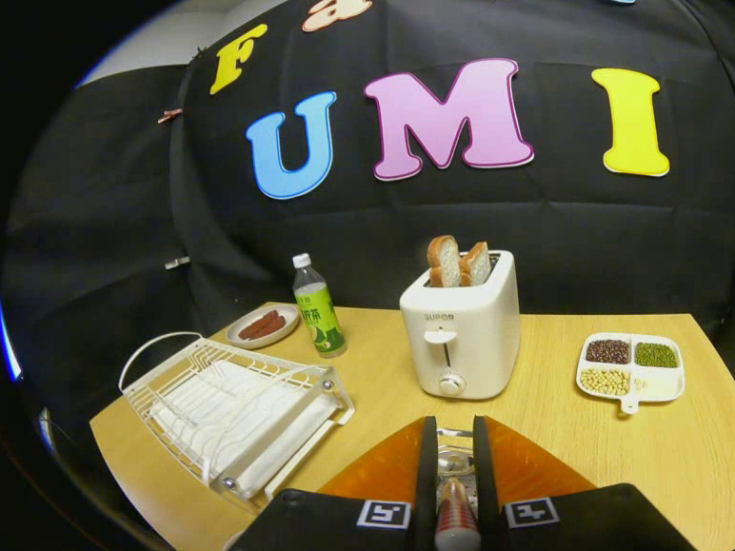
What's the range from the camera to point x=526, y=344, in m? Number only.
0.455

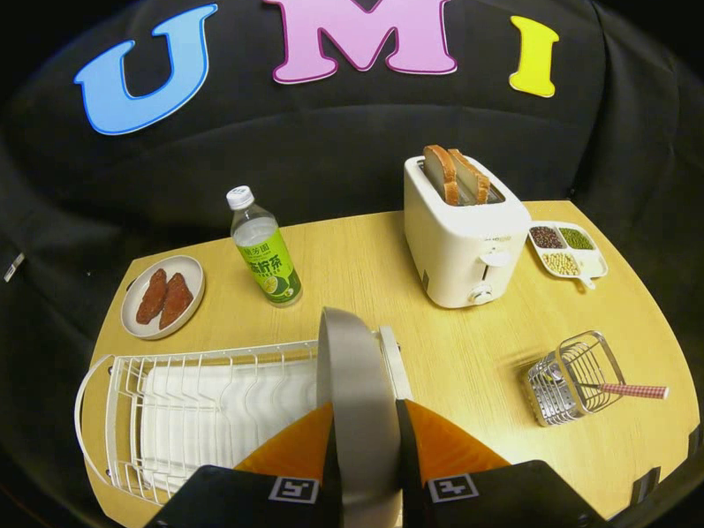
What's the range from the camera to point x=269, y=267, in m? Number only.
0.367

